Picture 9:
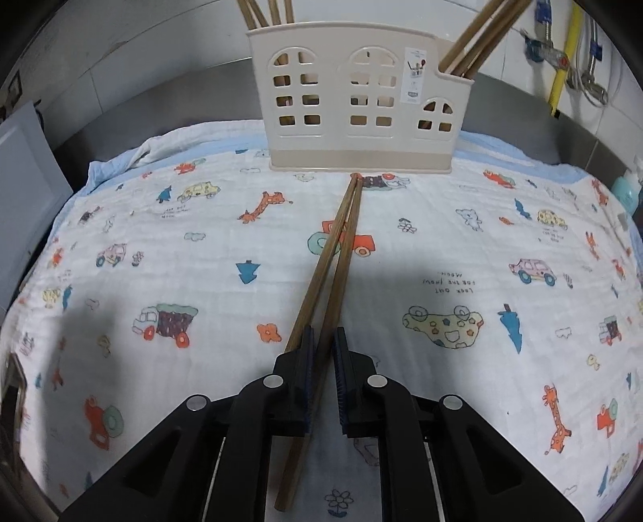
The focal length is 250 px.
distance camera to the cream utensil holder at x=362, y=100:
16.5 centimeters.
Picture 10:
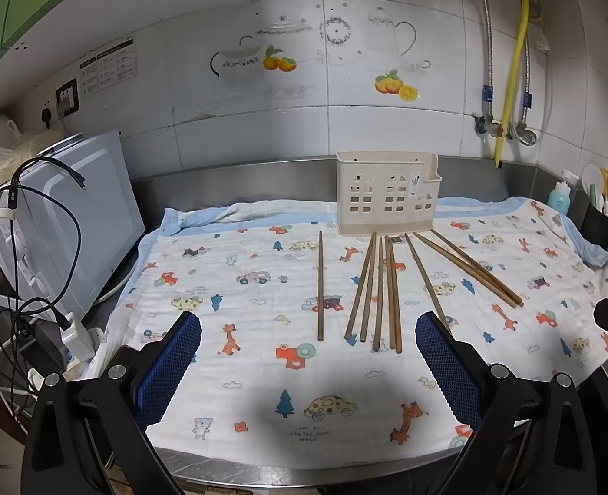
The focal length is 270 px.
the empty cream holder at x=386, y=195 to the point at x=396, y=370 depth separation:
18.2 centimeters.
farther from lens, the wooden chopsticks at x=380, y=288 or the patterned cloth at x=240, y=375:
The wooden chopsticks.
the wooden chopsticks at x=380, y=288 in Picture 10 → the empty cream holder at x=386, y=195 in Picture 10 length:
17.2 centimeters.
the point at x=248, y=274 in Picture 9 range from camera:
15.5 centimeters.
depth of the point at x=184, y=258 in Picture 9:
16.6 centimeters.
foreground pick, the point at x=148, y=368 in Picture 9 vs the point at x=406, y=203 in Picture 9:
The point at x=148, y=368 in Picture 9.
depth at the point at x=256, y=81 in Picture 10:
45.4 centimeters.
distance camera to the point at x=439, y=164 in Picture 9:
21.5 centimeters.
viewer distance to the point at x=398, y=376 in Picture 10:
25.5 centimeters.
